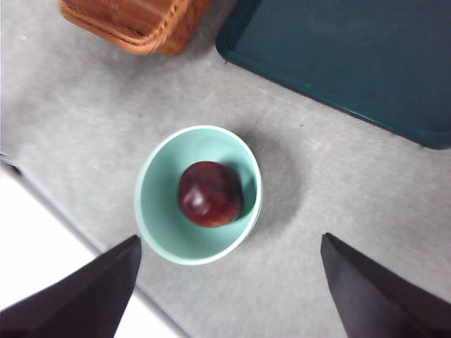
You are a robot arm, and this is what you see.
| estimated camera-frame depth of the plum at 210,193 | 26.6 centimetres |
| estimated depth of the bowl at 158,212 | 30.0 centimetres |
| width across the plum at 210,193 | 5.7 centimetres |
